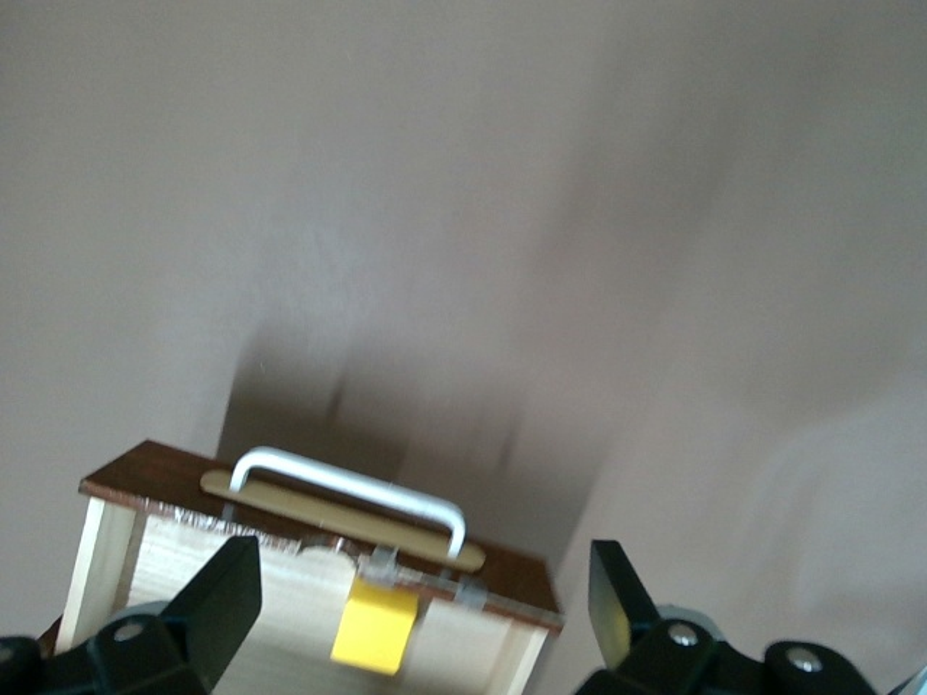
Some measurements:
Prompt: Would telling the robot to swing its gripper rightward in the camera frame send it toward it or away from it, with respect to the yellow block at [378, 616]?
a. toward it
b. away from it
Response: b

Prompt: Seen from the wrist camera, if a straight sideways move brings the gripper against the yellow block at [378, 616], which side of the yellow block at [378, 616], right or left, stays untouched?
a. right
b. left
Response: b

